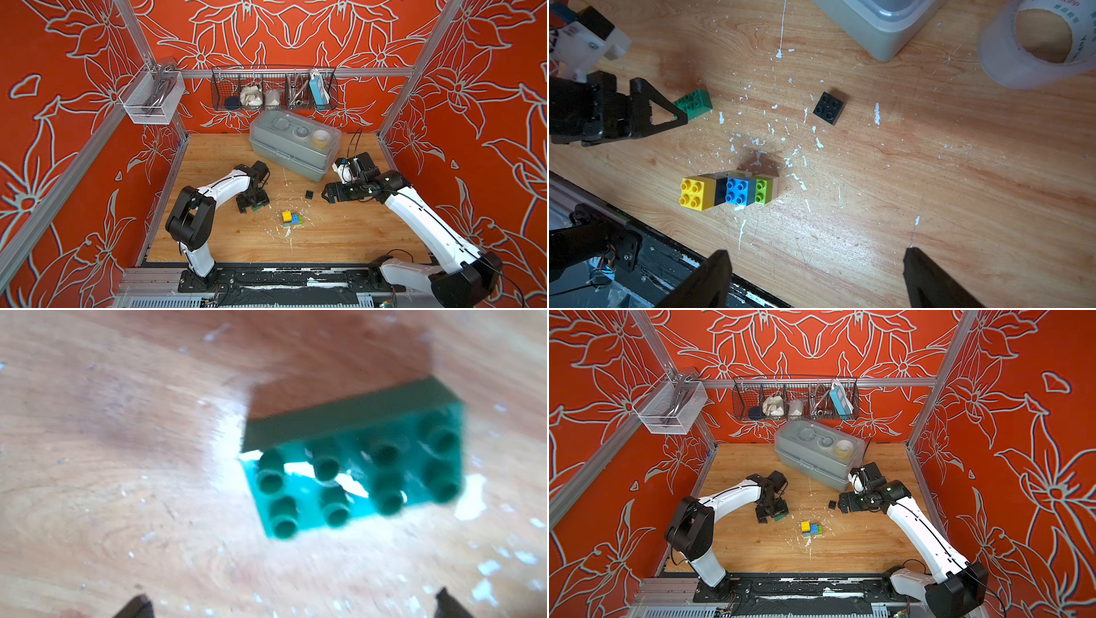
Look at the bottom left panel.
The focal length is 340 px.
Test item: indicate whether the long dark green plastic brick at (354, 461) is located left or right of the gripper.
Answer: right
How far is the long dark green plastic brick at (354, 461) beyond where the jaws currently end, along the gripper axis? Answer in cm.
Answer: 1.9
